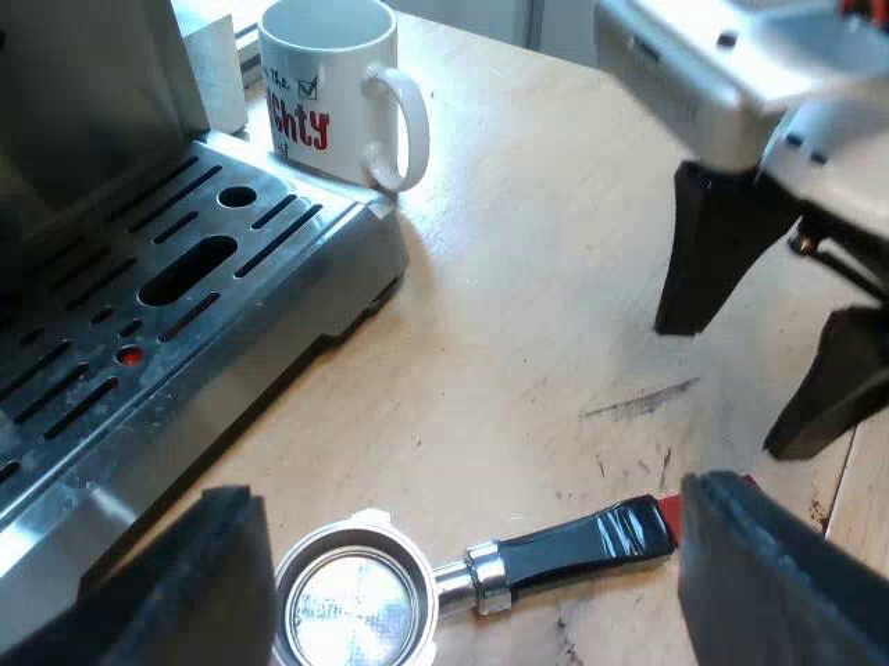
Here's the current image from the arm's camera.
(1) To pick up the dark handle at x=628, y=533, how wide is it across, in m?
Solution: About 0.021 m.
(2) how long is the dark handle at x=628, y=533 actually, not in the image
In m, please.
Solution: About 0.066 m.
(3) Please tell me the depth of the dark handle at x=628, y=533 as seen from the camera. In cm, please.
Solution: About 33.6 cm.
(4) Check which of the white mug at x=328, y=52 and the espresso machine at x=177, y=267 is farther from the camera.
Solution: The white mug.
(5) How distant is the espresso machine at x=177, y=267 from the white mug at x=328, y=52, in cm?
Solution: About 15.8 cm.
